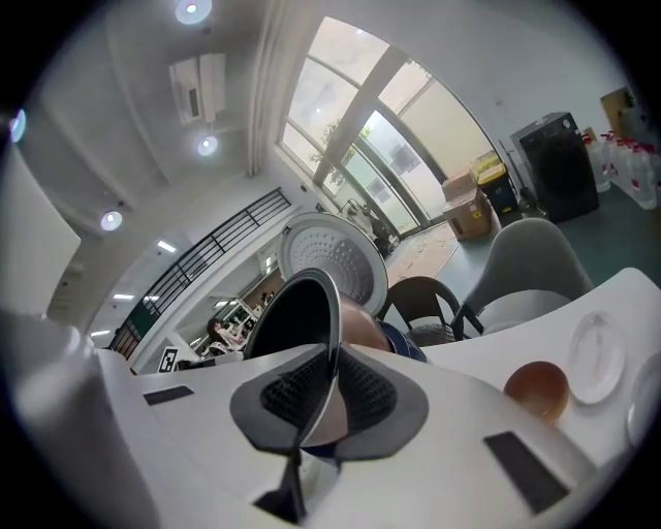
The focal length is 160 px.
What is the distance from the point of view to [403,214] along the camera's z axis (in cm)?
345.0

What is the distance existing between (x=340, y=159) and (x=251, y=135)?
2976 mm

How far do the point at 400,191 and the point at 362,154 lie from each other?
1198 millimetres

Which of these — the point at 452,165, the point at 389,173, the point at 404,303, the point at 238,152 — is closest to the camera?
the point at 404,303

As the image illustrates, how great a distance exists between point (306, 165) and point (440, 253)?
14.859ft

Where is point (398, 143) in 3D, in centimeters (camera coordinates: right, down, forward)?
(122.1, -242.0, 238.7)

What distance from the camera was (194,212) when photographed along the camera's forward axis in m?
4.255

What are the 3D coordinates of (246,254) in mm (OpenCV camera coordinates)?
(-2729, -463, 4474)

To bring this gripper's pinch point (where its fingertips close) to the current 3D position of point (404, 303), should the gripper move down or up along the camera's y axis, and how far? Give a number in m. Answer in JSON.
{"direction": "down", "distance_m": 0.167}

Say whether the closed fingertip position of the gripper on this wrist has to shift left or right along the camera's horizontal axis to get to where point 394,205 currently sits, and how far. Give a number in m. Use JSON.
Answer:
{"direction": "right", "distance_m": 1.429}

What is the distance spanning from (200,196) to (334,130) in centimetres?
507.8

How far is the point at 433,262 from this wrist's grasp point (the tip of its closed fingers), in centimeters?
251.8

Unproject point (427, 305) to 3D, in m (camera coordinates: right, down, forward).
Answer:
(0.561, 0.216, 0.854)

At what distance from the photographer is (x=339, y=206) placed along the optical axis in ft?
15.346

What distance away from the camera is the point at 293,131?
142.52 inches

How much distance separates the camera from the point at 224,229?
4608mm

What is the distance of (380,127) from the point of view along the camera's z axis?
7.730ft

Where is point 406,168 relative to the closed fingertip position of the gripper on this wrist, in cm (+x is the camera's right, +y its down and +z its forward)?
(146.2, -208.5, 256.6)

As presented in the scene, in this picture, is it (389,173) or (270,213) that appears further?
(270,213)

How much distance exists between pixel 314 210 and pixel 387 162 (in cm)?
288.1

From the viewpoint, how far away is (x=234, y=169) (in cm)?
496.1

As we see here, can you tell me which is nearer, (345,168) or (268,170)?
(345,168)

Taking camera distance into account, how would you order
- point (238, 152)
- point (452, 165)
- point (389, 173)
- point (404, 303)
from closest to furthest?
point (404, 303) < point (452, 165) < point (389, 173) < point (238, 152)

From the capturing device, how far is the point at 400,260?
10.023ft

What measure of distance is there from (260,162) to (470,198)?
6.527 meters

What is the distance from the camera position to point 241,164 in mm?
4900

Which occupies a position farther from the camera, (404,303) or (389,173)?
(389,173)
